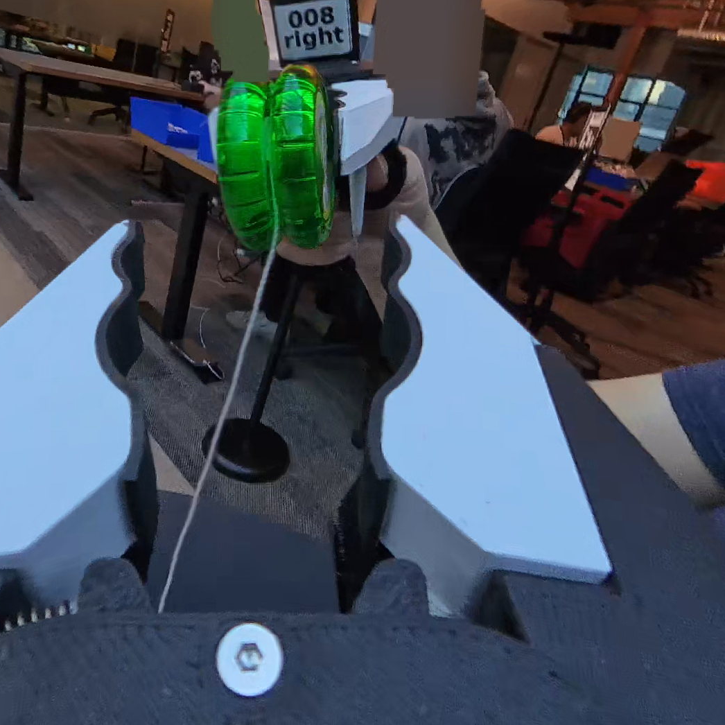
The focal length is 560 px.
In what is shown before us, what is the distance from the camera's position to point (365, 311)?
1.681 metres

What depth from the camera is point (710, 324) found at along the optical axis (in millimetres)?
4515

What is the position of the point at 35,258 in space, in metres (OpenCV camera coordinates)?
(-1.426, -0.448, 2.156)

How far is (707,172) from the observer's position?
5054 millimetres

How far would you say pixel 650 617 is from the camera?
6.8 centimetres

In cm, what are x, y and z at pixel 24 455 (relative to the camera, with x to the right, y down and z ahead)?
(-4.5, 1.2, 7.0)

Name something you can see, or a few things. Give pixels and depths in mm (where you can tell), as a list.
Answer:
- yoyo (278,160): 142 mm
- white string (221,419)

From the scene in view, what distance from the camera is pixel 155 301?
2178 millimetres

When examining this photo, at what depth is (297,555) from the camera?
1.796 ft

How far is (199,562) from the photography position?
518 mm

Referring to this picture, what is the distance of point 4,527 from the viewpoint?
0.063 metres
